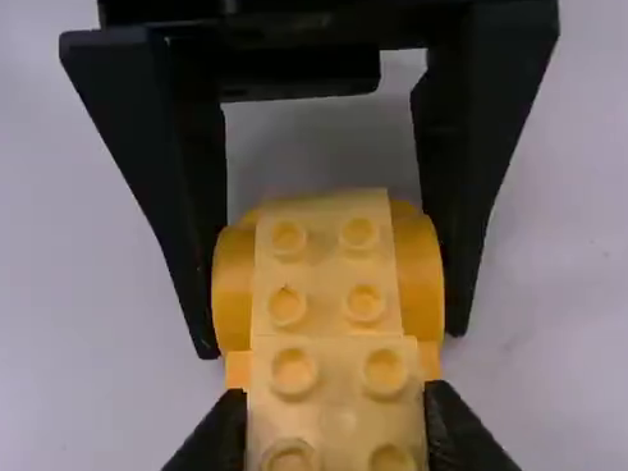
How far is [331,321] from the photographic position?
0.10 meters

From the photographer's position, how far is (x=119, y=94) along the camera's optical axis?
98 millimetres

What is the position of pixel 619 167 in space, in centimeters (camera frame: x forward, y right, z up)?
(16.1, 10.2, 2.3)

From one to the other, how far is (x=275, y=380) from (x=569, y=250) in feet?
0.34

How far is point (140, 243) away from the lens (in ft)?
0.54

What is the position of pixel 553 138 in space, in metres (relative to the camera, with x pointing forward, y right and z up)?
(0.170, 0.083, 0.034)

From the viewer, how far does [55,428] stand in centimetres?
13.9

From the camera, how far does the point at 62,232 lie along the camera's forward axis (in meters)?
0.17

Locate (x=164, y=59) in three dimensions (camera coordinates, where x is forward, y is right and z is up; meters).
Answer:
(0.098, -0.029, 0.034)

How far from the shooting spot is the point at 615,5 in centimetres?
20.1

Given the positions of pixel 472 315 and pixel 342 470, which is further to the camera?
pixel 472 315

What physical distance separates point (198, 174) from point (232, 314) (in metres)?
0.03

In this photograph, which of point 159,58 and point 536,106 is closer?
point 159,58

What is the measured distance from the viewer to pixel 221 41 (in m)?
0.11

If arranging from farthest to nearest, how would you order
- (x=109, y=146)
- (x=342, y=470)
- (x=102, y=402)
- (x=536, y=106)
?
1. (x=536, y=106)
2. (x=102, y=402)
3. (x=109, y=146)
4. (x=342, y=470)

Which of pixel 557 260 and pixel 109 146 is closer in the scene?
pixel 109 146

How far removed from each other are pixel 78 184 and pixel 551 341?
0.16 meters

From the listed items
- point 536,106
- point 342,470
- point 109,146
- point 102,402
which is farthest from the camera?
point 536,106

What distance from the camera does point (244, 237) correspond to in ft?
0.39

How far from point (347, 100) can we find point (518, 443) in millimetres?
128

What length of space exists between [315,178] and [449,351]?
0.07m

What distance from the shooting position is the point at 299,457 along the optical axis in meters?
0.08

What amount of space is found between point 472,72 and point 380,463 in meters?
0.07
